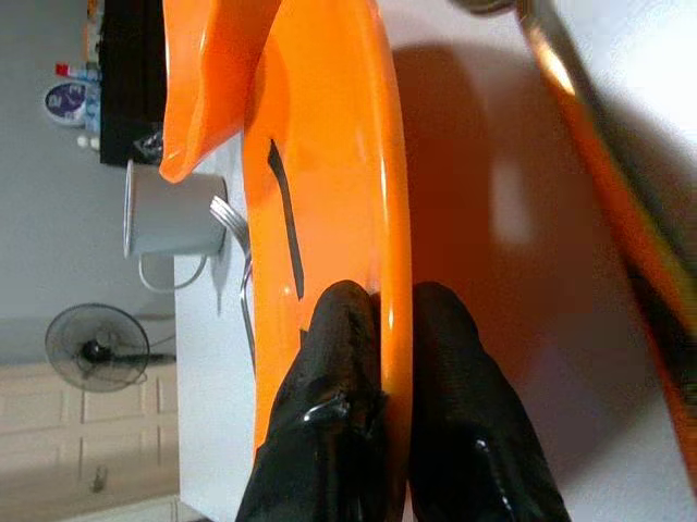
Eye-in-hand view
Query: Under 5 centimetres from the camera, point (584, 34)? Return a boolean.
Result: false
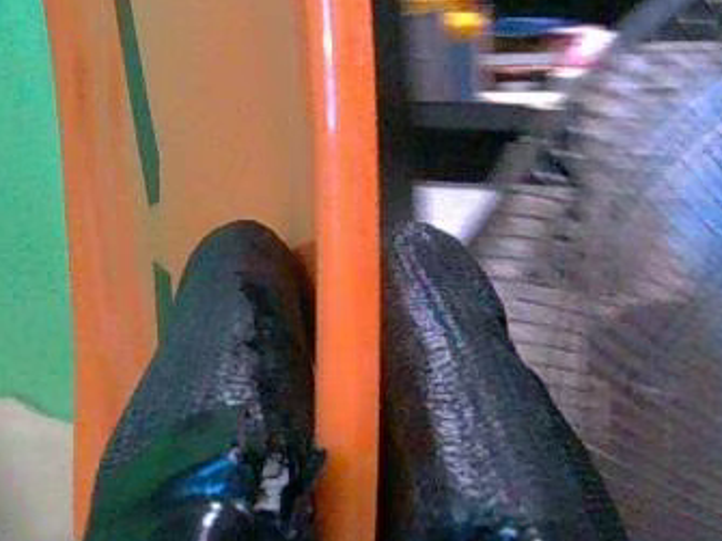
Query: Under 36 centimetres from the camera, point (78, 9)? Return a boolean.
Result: true
